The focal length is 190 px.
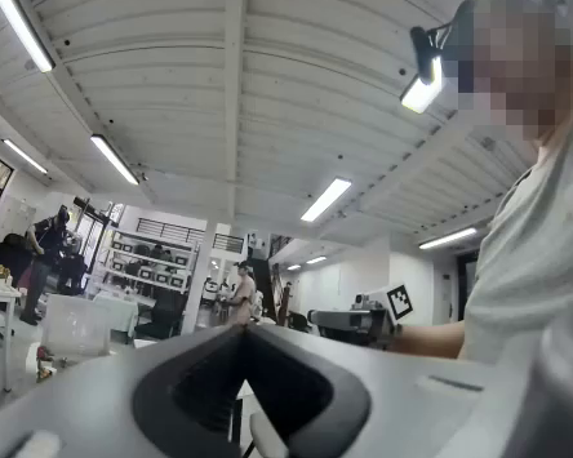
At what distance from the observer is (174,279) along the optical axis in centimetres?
325.3

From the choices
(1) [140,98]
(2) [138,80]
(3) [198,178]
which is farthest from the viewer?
(3) [198,178]

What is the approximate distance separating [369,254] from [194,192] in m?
4.16

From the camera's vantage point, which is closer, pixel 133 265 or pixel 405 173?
pixel 405 173

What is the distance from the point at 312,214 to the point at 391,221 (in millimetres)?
1815

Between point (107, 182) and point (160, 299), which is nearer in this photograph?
point (160, 299)

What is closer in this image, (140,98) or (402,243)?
(140,98)

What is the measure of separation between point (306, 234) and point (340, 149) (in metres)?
2.64

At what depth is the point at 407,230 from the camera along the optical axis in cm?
403.0

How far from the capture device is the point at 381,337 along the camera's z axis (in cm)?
31.5

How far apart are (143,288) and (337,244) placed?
4.59 m

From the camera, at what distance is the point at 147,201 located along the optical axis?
3.84 metres

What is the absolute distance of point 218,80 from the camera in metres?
1.44

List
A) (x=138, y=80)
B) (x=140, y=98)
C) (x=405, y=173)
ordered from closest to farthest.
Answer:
(x=138, y=80)
(x=140, y=98)
(x=405, y=173)

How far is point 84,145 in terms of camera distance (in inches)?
79.50

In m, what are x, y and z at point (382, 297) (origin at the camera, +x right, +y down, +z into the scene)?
(0.178, 0.122, 0.340)

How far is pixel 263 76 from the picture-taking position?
4.670 feet

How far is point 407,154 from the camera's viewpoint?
213.8 centimetres

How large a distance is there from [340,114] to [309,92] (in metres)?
0.39

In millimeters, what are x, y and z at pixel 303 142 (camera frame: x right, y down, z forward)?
(226, -1000, 2181)

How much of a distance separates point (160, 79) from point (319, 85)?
4.919ft

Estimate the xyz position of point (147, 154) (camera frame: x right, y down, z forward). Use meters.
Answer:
(-2.111, -1.206, 2.411)

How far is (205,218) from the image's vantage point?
13.581 feet
